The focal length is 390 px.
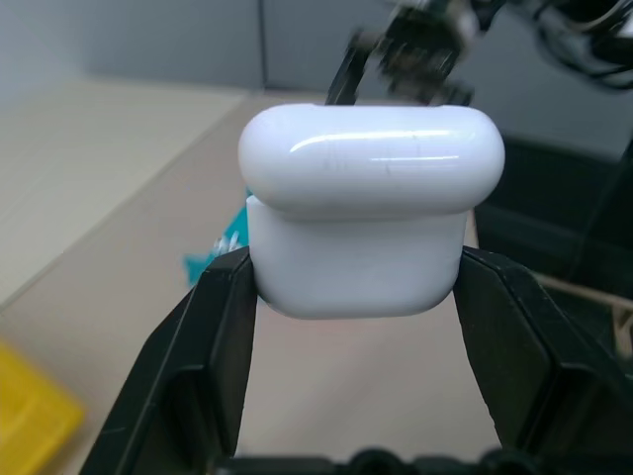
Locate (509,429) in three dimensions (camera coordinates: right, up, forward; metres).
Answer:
(0.034, -0.034, 0.069)

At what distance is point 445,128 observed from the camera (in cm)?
7.3

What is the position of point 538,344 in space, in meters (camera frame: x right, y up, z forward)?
(0.035, -0.017, 0.061)

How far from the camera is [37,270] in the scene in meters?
0.338

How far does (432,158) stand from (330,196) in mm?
20

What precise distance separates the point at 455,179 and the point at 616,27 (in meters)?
0.370

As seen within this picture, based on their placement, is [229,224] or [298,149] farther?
[229,224]

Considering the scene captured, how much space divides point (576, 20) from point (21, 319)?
511mm

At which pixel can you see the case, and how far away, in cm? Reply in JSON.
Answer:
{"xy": [371, 208], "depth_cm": 7.4}

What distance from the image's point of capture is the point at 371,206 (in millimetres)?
74

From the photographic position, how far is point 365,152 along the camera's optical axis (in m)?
0.070

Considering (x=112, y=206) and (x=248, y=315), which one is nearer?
(x=248, y=315)

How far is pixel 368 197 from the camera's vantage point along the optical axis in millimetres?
72

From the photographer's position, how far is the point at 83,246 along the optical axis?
14.33 inches

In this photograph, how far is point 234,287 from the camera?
3.04 inches

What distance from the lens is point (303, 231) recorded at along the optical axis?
8.1cm
